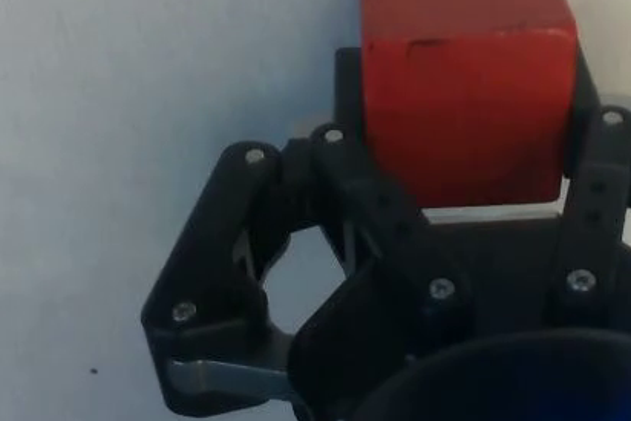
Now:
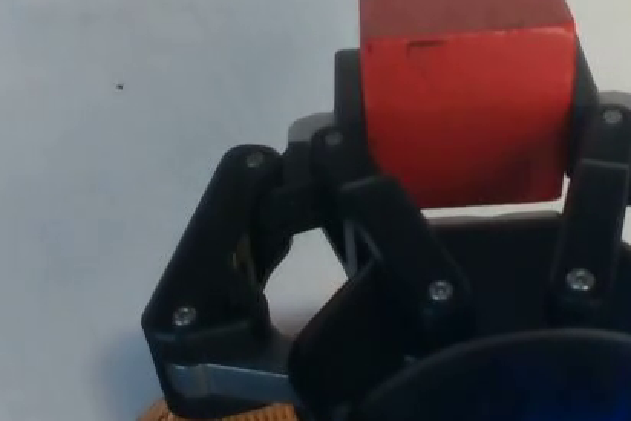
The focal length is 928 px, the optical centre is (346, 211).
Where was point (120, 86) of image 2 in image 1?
[93, 371]
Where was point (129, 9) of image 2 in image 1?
[96, 297]
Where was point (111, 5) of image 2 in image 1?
[74, 292]
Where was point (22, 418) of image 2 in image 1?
out of view
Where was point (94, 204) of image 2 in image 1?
out of view
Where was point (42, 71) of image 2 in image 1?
[1, 357]
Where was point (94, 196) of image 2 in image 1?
out of view
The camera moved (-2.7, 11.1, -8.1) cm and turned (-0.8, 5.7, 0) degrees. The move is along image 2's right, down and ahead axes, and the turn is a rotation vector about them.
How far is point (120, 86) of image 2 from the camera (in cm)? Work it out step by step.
Match in image 1: (93, 371)
Lens distortion: small
Corrected for the turn = (93, 371) rotated by (0.8, -5.7, 0) degrees = (-9, 363)
Parallax in y = 363 − 86 = 277 px
Pixels from centre = 363 − 211 = 152 px
Depth = (focal length × move down − pixels from centre × move ahead) / parallax = (928 × 11.1 − 152 × (-8.1)) / 277 = (10300.8 − (-1231.2)) / 277 = 11532 / 277 = 41.6 cm
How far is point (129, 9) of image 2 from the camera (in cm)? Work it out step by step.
Match in image 1: (96, 297)
Lens distortion: small
Corrected for the turn = (96, 297) rotated by (0.8, -5.7, 0) degrees = (-6, 287)
Parallax in y = 287 − 9 = 278 px
Pixels from centre = 287 − 211 = 76 px
Depth = (focal length × move down − pixels from centre × move ahead) / parallax = (928 × 11.1 − 76 × (-8.1)) / 278 = (10300.8 − (-615.6)) / 278 = 10916.4 / 278 = 39.3 cm
